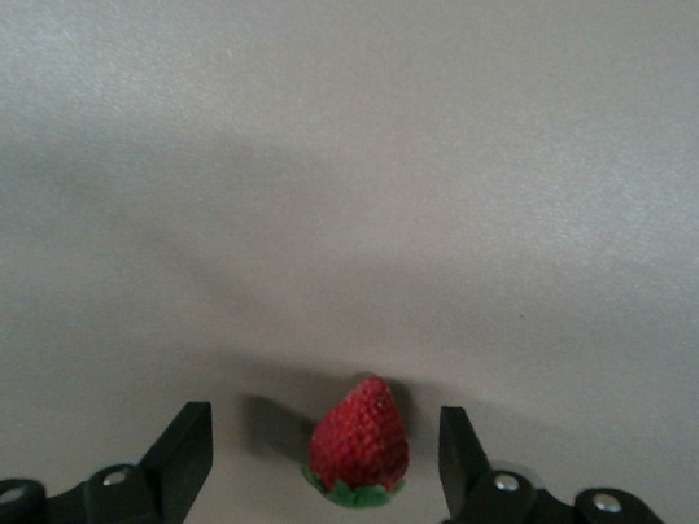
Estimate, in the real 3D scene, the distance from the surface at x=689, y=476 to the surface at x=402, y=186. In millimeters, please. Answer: 132 mm
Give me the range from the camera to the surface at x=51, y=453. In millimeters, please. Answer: 166 mm
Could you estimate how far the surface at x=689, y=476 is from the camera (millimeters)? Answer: 161 mm
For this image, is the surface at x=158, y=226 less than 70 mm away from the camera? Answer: no
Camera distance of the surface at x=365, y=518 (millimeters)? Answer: 166 mm
